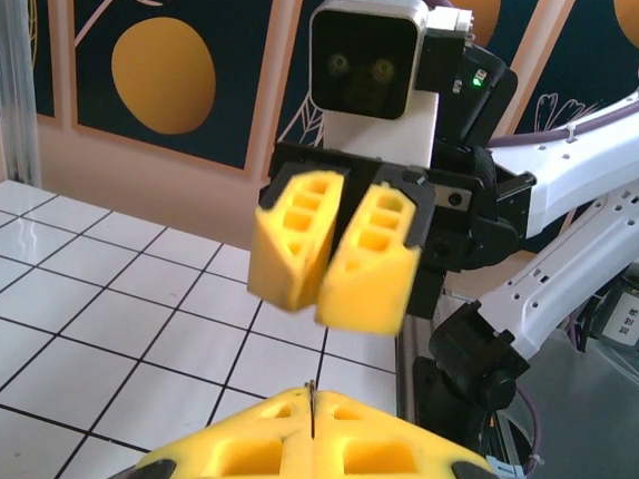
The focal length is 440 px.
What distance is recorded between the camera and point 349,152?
0.206 metres

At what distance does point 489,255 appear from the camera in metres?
0.297

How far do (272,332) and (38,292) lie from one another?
11.73 inches

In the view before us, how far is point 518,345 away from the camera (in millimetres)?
416

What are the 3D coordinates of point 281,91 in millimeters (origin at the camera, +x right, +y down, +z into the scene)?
(-61, -231, 694)

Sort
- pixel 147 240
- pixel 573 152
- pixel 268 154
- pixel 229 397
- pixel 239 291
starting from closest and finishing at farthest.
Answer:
pixel 573 152 → pixel 229 397 → pixel 239 291 → pixel 147 240 → pixel 268 154

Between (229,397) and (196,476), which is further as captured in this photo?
(229,397)

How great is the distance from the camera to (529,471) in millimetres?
481

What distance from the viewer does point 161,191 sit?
0.789 m

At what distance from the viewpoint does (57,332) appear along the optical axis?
485 millimetres

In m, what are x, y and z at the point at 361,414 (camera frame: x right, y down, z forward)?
(0.007, 0.032, 0.078)

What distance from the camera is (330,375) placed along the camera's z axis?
1.756ft

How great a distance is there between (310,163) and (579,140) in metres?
0.240

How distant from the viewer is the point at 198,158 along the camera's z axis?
75.8 centimetres

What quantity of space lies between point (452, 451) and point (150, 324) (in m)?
0.525

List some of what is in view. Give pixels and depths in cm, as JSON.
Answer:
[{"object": "counter", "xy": [82, 316], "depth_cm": 51.6}]

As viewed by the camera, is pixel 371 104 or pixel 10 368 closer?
pixel 371 104

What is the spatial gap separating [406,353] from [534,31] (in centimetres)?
47.1
